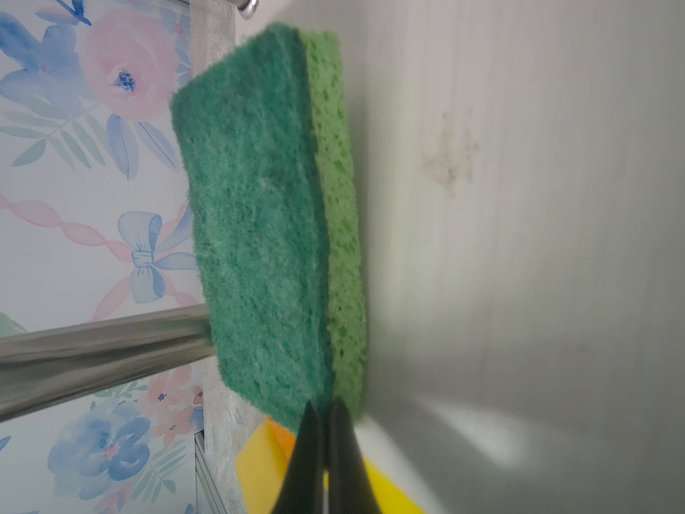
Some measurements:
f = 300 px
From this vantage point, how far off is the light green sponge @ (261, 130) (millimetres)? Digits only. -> 80
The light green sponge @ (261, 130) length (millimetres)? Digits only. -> 109
